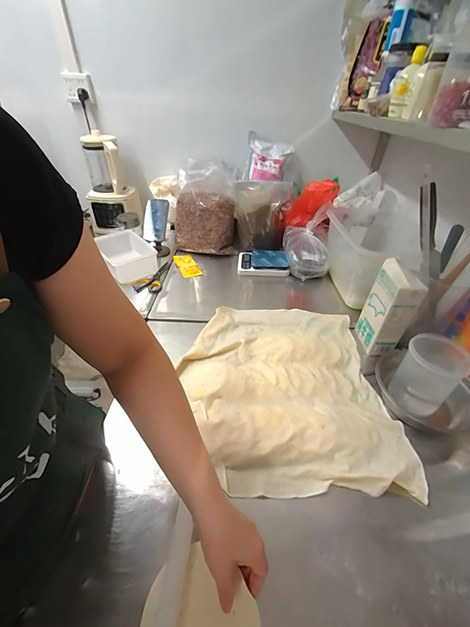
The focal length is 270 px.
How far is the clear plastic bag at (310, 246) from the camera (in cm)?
91.9
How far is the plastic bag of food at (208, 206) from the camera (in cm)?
101.2
